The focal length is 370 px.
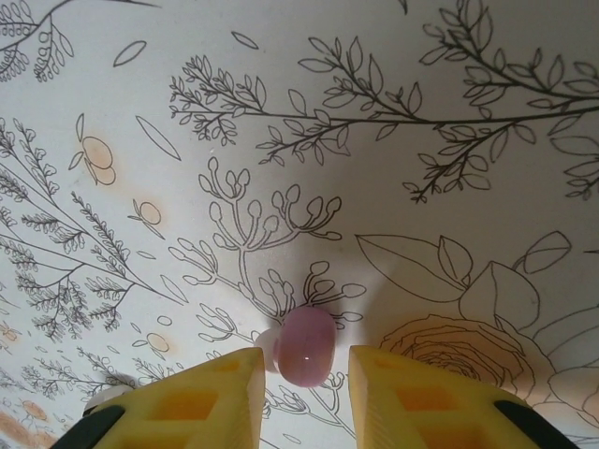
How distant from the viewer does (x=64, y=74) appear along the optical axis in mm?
87

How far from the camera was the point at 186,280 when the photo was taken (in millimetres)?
107

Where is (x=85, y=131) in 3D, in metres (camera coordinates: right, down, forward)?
(-0.056, -0.024, 0.093)

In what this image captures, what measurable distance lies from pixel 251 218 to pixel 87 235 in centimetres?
6.1

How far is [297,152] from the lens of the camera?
76 mm

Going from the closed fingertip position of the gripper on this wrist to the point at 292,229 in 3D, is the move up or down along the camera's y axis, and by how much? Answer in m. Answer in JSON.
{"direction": "up", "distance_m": 0.034}

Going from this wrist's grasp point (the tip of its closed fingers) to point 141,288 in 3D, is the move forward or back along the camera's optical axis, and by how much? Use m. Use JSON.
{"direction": "forward", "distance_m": 0.024}

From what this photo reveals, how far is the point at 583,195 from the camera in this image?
6.2 centimetres

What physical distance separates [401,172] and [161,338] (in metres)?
0.101

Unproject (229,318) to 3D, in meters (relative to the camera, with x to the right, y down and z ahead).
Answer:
(-0.022, 0.028, 0.109)

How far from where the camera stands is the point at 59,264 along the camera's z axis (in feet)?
0.417

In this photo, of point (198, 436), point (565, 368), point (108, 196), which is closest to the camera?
point (198, 436)

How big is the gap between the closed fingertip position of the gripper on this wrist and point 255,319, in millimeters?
21

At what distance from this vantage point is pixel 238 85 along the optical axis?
0.073 meters

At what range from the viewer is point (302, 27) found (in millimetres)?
64

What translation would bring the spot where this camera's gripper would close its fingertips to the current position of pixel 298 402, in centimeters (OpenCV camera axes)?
(-0.3, 2.2, 2.4)

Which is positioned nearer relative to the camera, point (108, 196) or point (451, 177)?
point (451, 177)

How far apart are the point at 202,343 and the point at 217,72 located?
85mm

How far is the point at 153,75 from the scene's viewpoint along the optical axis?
0.079 metres

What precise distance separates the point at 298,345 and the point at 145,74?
0.235 feet

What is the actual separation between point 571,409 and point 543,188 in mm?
56

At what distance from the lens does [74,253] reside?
4.75 inches

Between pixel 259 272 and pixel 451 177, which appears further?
pixel 259 272

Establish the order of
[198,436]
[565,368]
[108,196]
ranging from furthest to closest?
[108,196] → [565,368] → [198,436]

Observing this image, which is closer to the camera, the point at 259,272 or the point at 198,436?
the point at 198,436

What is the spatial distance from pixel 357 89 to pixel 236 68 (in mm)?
24

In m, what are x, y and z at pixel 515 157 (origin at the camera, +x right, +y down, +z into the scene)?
(0.037, -0.012, 0.063)
